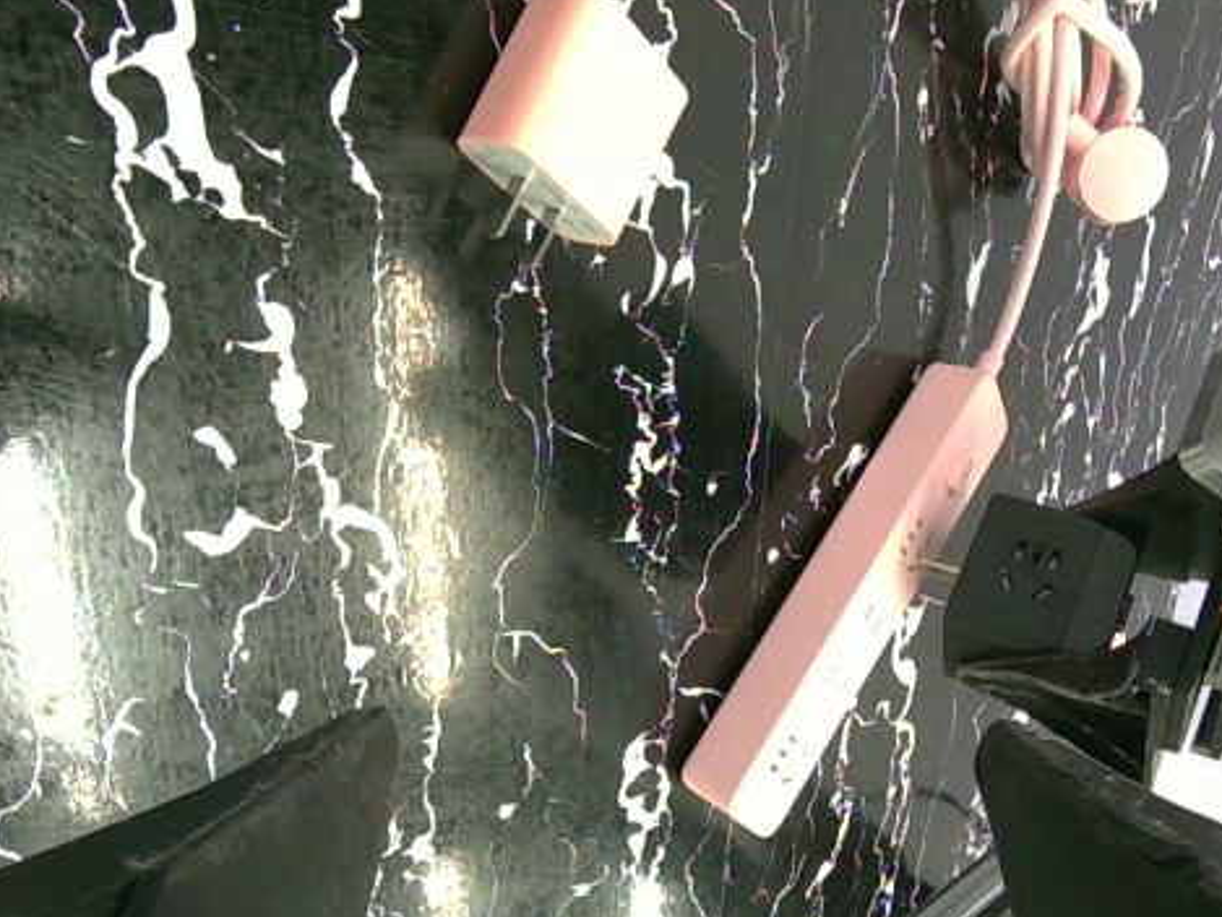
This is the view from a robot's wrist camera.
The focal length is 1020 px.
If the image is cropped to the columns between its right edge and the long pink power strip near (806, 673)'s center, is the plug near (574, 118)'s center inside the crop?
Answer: no
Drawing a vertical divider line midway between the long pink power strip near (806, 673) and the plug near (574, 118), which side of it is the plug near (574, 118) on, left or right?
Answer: left
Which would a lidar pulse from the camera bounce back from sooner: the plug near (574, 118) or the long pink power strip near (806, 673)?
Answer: the plug
